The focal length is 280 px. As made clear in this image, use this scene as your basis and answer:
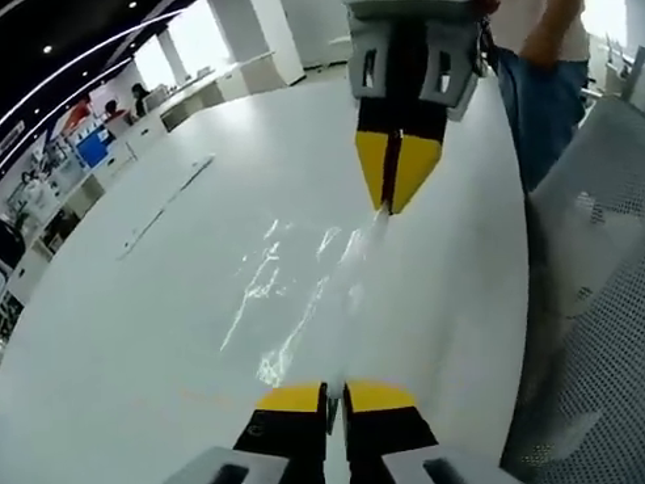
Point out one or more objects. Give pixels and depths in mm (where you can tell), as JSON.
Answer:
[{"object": "white table", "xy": [142, 331], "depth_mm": 284}, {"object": "clear bag", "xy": [299, 291]}]

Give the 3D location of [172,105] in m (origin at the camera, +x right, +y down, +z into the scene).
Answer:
(-1.563, -1.427, 2.332)

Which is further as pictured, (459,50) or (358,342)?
(358,342)

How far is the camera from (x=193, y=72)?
174.24 inches

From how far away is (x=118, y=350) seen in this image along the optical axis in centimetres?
27.2

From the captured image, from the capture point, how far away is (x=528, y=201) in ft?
0.844

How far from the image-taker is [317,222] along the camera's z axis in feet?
1.054

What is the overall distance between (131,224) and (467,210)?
0.613m

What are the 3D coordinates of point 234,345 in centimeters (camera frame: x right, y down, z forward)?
(-8.3, 9.6, 23.8)

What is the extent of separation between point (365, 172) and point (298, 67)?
480.8 centimetres

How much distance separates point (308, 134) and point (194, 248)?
302 mm

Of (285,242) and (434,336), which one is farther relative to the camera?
(285,242)

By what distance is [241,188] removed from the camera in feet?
1.428

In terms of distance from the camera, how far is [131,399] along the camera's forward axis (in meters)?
0.218

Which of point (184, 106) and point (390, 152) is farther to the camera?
point (184, 106)

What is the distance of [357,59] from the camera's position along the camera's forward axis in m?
0.146

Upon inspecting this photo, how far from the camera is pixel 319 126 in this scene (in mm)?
525

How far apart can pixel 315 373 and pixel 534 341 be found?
18.0 cm
